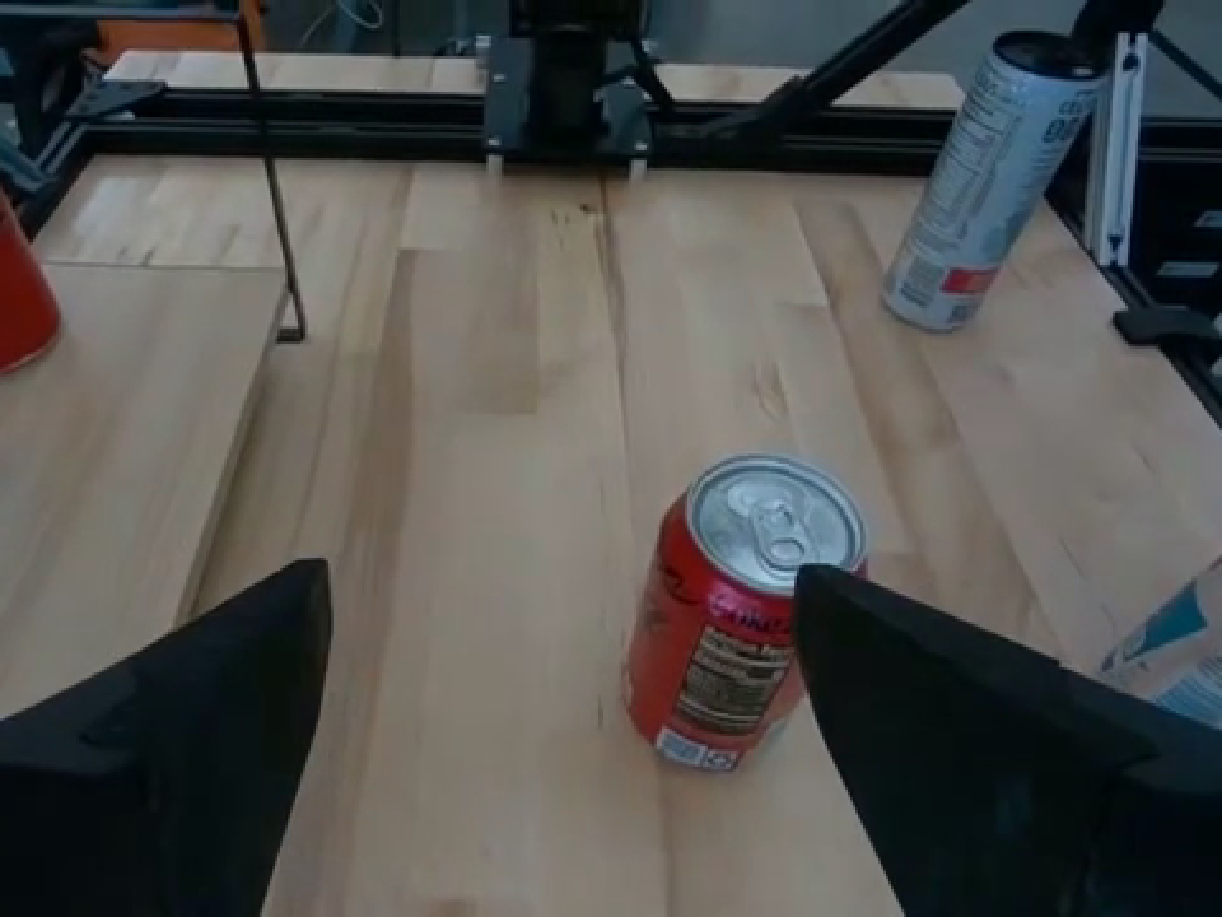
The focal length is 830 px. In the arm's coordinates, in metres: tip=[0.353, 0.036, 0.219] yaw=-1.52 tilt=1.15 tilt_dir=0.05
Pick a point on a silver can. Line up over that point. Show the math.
Silver can: pixel (1039, 80)
Where the gripper would land: below the image
Gap right in the image ≈ 0.243 m
Gap up in the image ≈ 0.346 m
Image right, in the arm's axes = (cos(yaw), sin(yaw)) = (cos(-1.52), sin(-1.52)) = (0.051, -0.999)
Image up, in the arm's axes = (-sin(yaw), cos(yaw)) = (0.999, 0.051)
Move = gap right * image right + gap up * image up = 0.243 * (0.051, -0.999) + 0.346 * (0.999, 0.051) = (0.358, -0.225) m
Goal = tip + move = (0.353, 0.036) + (0.358, -0.225) = (0.711, -0.189) m
Distance to move = sqrt(0.358^2 + (-0.225)^2) = 0.423 m
Lined up before the move (within 0.02 m)? 0.423 >= 0.02, so no
